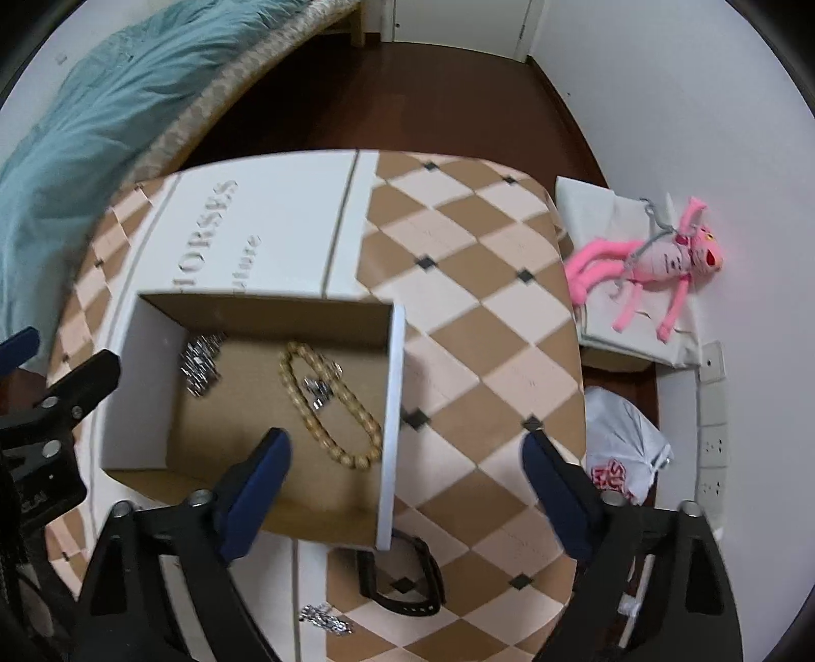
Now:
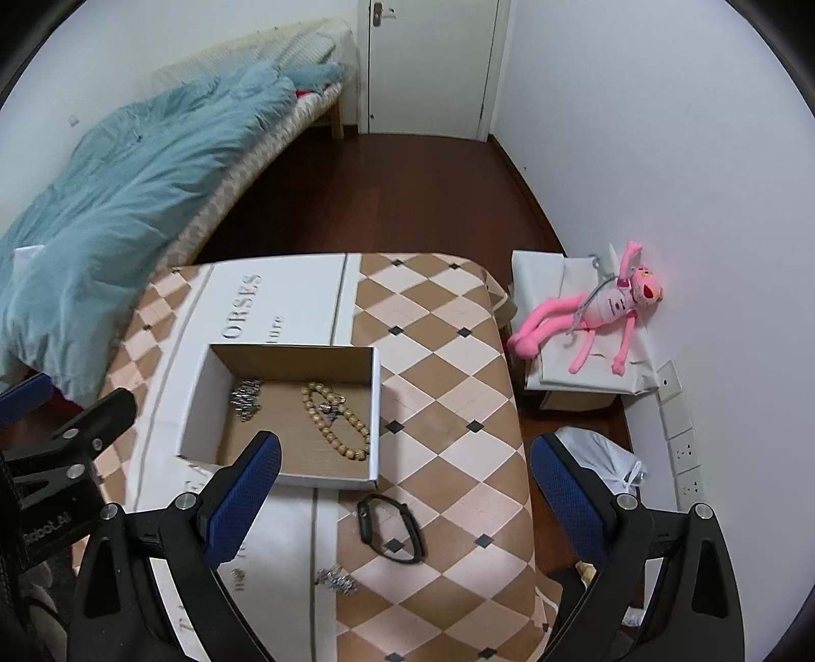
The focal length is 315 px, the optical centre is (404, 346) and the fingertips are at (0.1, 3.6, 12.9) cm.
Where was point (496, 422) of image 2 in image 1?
[560, 420]
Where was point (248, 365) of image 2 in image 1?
[205, 313]
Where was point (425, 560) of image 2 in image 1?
[442, 605]
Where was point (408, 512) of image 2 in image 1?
[425, 549]
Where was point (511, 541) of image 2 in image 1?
[551, 582]
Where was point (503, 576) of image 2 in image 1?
[533, 622]
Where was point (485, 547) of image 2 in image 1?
[520, 589]
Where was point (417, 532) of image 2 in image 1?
[435, 573]
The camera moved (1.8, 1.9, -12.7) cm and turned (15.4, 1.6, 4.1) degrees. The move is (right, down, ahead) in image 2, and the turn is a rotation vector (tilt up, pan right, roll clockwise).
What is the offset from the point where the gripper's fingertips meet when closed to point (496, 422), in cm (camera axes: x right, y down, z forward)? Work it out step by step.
In image 1: (560, 420)
Lens distortion: noticeable, but triangulation still works here
Corrected for the turn = (560, 420) rotated by (-15.4, -1.6, -4.1) degrees = (573, 503)
Shift in y = 503 - 422 = 81 px
Pixels from centre = 503 - 346 = 157 px
Depth = (focal length × move down - pixels from centre × move ahead) / shift = (315 × 1.9 - 157 × (-12.7)) / 81 = (598.5 - (-1993.9)) / 81 = 2592.4 / 81 = 32.0 cm
Right of the camera ≈ 9.8 cm
Down from the camera ≈ 8.2 cm
From the fingertips = (right, down, depth) - fingertips = (9.8, 8.2, 32.0) - (0.1, 3.6, 12.9) = (9.7, 4.6, 19.1) cm
Between the fingers? no
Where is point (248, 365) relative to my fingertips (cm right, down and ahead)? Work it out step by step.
In image 1: (205, 313)
Lens distortion: too large to triangulate
Depth by eye ≈ 30.5 cm
Right of the camera ≈ -16.6 cm
Down from the camera ≈ 2.0 cm
From the fingertips = (right, down, depth) - fingertips = (-16.6, 2.0, 30.5) - (0.1, 3.6, 12.9) = (-16.7, -1.6, 17.6) cm
Between the fingers? no
